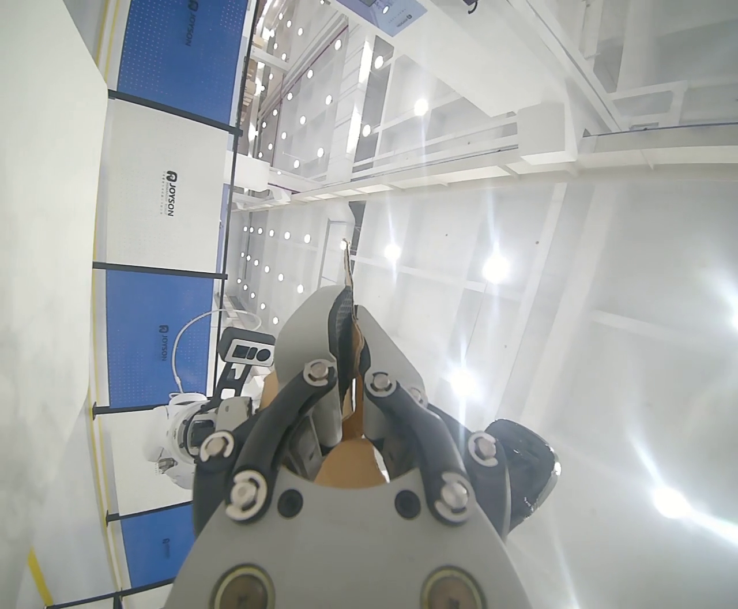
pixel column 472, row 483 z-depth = 7cm
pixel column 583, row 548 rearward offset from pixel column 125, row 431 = 68cm
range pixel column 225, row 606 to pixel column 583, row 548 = 590cm
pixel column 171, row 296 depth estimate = 269cm
